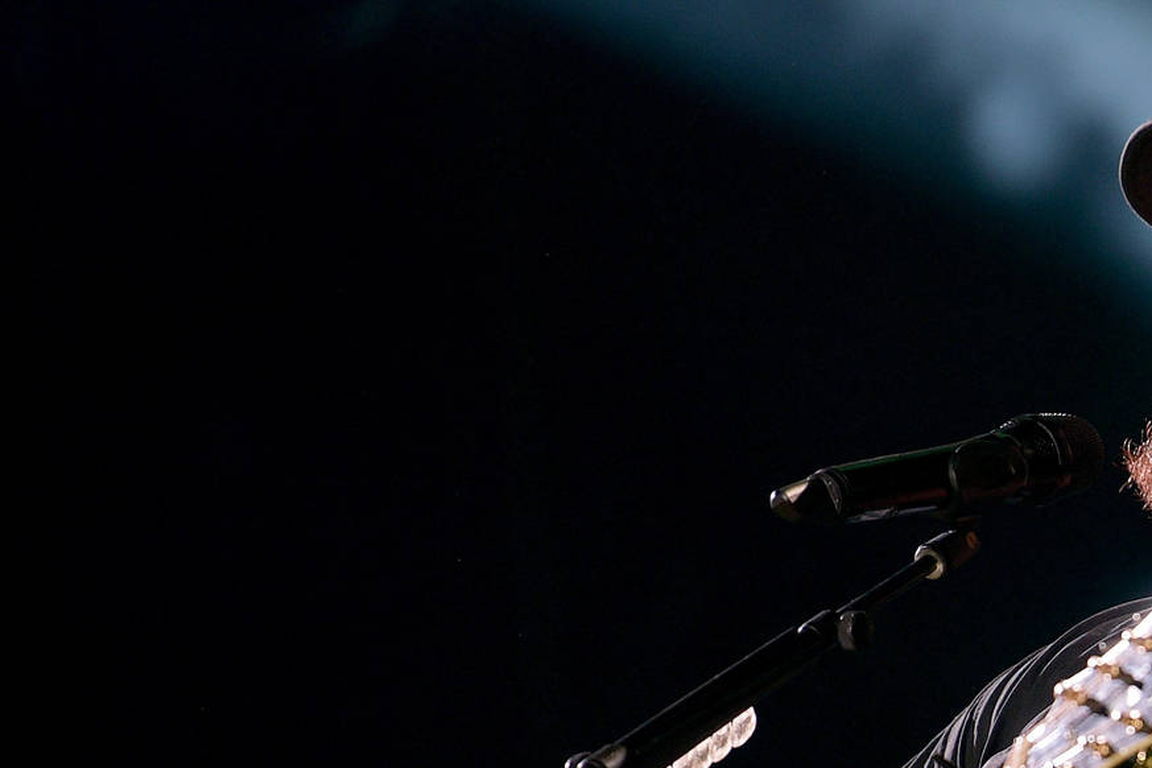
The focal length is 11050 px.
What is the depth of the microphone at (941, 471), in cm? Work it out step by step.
Opposite edges: (782, 516), (1098, 432)
Physical span parallel to the image plane ≈ 17.6 cm
Span in pixels = √((1098 - 782)² + (516 - 432)²) = 327 px
Depth = focal length · physical span / span in pixels = 11050 · 17.6 / 327 = 594.7 cm
